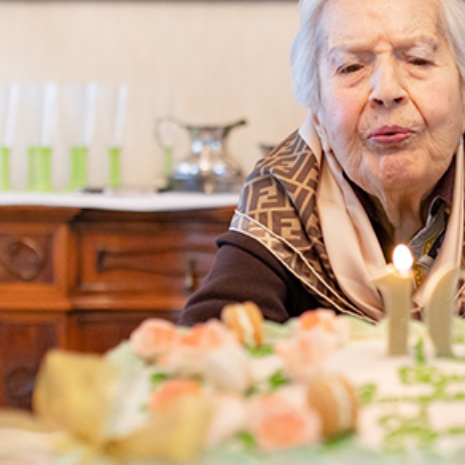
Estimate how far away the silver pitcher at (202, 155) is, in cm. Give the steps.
Opposite edges: (154, 124), (246, 124)
True size ≈ 25.4 cm
Size in pixels = 246 - 154 = 92 px
Focal length ≈ 1160 px
Distance = focal length × true size / size in pixels = 1160 × 25.4 / 92 = 320.3 cm
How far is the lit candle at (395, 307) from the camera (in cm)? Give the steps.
Opposite edges: (395, 246), (395, 356)
True size ≈ 9.5 cm
Size in pixels = 356 - 246 = 110 px
Distance = focal length × true size / size in pixels = 1160 × 9.5 / 110 = 100.2 cm
